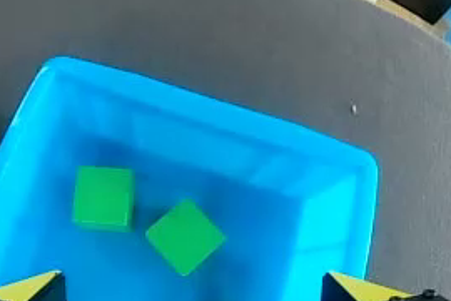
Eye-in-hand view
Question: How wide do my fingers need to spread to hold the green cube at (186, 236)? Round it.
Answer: ~3 cm.

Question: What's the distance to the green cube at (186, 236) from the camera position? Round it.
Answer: ~17 cm.

